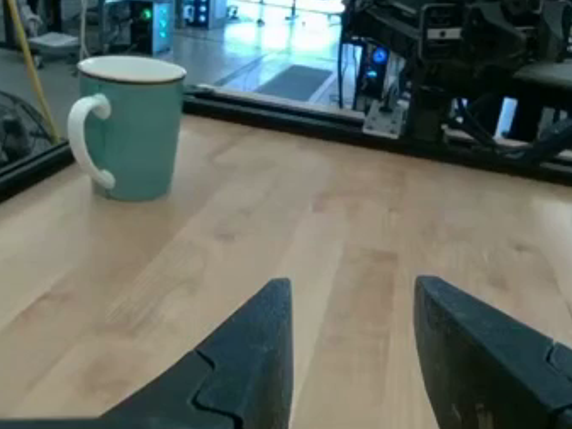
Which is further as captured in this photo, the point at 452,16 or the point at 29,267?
the point at 452,16

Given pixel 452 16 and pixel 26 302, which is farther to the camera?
pixel 452 16

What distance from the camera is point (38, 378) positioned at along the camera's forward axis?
304 millimetres

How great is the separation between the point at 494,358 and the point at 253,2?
481.5 cm

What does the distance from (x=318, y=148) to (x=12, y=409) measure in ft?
1.62

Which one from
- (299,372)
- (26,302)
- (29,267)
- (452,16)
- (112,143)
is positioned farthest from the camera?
(452,16)

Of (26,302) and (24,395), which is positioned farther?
(26,302)

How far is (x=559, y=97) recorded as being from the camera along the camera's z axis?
1.06 m

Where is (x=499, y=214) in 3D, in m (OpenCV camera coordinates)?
(0.230, 0.000, 0.584)

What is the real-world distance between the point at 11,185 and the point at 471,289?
406 mm

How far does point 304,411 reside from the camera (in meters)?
0.30

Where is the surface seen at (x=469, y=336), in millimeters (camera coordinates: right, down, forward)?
(27, 18, 80)

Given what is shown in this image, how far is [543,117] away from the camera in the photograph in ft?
3.72

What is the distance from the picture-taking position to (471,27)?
52.3cm

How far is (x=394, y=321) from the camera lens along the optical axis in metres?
0.39

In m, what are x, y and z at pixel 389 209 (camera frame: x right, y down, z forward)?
(0.106, -0.006, 0.561)

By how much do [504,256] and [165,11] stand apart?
451.6 cm

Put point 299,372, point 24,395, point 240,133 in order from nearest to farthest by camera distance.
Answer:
point 24,395
point 299,372
point 240,133

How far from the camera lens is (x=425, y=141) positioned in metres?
0.72

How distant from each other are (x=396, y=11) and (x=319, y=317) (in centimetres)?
51.5

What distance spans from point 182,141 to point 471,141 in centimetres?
39.6

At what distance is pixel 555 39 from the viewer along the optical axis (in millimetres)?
492

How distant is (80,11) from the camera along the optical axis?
428.1 centimetres
